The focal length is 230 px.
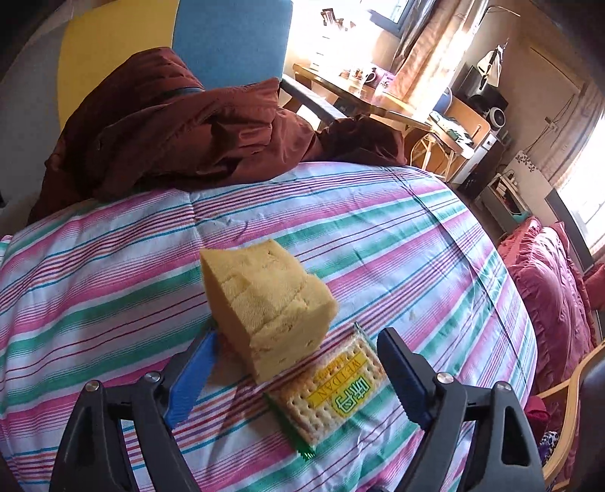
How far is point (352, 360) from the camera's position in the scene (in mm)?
169

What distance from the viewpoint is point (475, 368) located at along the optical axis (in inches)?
8.34

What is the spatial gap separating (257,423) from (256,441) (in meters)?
0.015

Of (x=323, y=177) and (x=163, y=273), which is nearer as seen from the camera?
(x=163, y=273)

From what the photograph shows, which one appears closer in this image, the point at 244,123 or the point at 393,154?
the point at 244,123

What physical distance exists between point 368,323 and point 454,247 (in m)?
0.243

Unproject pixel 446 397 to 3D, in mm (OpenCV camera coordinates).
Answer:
(49, 43, 55)

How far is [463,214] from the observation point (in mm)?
414

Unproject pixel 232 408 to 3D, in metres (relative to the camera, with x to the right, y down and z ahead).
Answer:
(-0.048, 0.105, 0.142)

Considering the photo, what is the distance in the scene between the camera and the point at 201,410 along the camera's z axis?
13.4 cm

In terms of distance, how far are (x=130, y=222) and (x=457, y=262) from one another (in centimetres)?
44.5

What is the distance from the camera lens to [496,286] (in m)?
0.319

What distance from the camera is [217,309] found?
0.141 meters

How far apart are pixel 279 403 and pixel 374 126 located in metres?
0.444

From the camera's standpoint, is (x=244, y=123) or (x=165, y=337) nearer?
(x=165, y=337)

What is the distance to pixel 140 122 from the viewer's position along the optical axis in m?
0.134

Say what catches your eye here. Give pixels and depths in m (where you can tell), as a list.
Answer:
- chair [227,38]
- cracker packet [337,394]: 0.151 m
- dark red jacket [182,129]: 0.155 m
- yellow sponge [265,303]: 0.114 m
- worktop [114,273]: 0.160 m

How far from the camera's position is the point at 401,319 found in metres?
0.224
